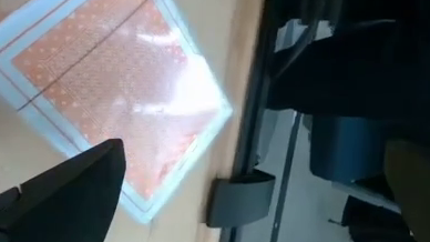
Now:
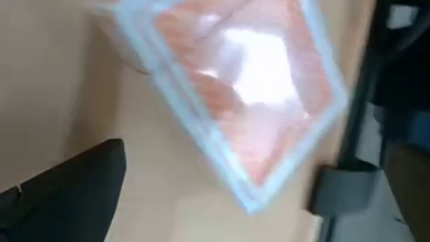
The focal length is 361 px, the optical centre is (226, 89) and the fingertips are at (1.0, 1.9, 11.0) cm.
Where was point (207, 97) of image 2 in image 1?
[79, 123]
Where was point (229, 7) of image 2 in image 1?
[93, 41]
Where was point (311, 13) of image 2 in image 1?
[185, 40]
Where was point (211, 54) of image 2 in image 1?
[78, 85]
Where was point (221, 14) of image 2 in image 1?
[84, 49]
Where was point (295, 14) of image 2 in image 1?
[166, 42]
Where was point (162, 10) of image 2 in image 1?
[21, 50]
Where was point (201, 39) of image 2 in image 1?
[65, 72]
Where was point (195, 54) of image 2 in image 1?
[60, 86]
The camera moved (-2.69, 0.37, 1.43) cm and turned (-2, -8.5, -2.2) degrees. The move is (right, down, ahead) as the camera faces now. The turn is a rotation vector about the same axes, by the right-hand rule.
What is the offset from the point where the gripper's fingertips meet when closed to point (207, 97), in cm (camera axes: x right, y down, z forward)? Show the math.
Match in image 1: (79, 123)
Lens distortion: small
Corrected for the turn = (79, 123) rotated by (2, 8.5, 2.2) degrees = (138, 105)
Parallax in x = 138 - 207 = -69 px
Pixels from centre = 138 - 226 = -88 px
Depth = (focal length * move right - pixels from centre * move ahead) / parallax = (361 * (-2.69) - (-88) * 1.43) / (-69) = (-971.09 - (-125.84)) / (-69) = -845.25 / (-69) = 12.2 cm
Right of the camera = (x - centre x) * depth / focal length = (207 - 226) * 12.2 / 361 = -0.6 cm
Down from the camera = (y - centre y) * depth / focal length = (97 - 89) * 12.2 / 361 = 0.3 cm
Offset = (right, down, depth) - fingertips = (-0.6, 0.3, 12.2) - (1.0, 1.9, 11.0) = (-1.6, -1.6, 1.2) cm
Between the fingers? no
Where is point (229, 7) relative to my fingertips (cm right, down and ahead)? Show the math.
Match in image 1: (93, 41)
Lens distortion: small
Corrected for the turn = (93, 41) rotated by (2, 8.5, 2.2) degrees = (153, 26)
Parallax in x = 153 - 229 = -76 px
Pixels from centre = 153 - 226 = -73 px
Depth = (focal length * move right - pixels from centre * move ahead) / parallax = (361 * (-2.69) - (-73) * 1.43) / (-76) = (-971.09 - (-104.39)) / (-76) = -866.7 / (-76) = 11.4 cm
Right of the camera = (x - centre x) * depth / focal length = (229 - 226) * 11.4 / 361 = 0.1 cm
Down from the camera = (y - centre y) * depth / focal length = (7 - 89) * 11.4 / 361 = -2.6 cm
Offset = (right, down, depth) - fingertips = (0.1, -2.6, 11.4) - (1.0, 1.9, 11.0) = (-0.9, -4.5, 0.4) cm
Between the fingers? no
